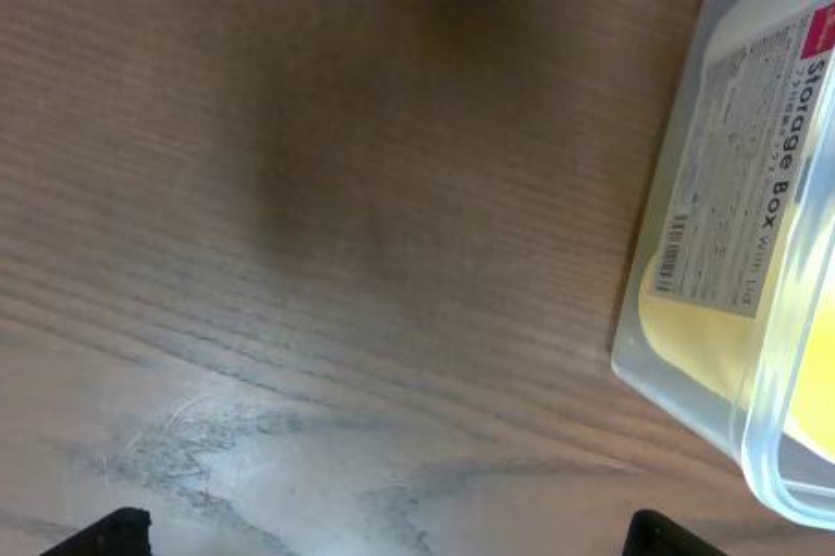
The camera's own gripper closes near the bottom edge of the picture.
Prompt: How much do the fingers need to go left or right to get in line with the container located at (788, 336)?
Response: right by 9.3 cm

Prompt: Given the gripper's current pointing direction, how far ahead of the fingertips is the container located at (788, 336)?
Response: 5.4 cm

